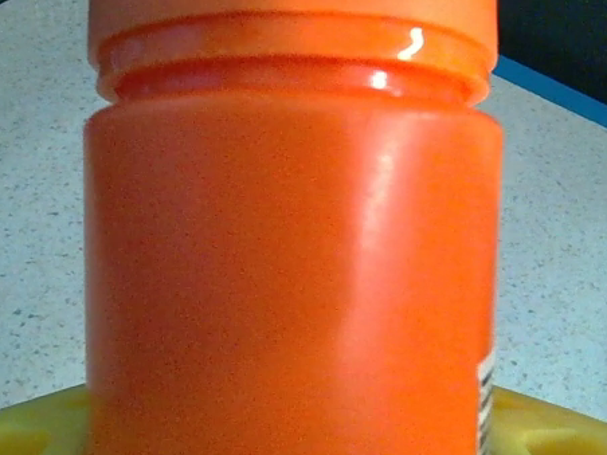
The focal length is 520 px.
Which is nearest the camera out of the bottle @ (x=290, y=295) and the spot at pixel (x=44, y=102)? bottle @ (x=290, y=295)
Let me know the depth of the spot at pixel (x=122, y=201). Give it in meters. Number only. 0.050
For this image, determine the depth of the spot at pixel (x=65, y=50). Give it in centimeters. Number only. 46.5
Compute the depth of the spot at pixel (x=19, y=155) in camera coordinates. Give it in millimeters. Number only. 385
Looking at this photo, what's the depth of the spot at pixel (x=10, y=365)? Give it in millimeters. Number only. 296
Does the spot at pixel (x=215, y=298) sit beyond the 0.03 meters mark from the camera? yes
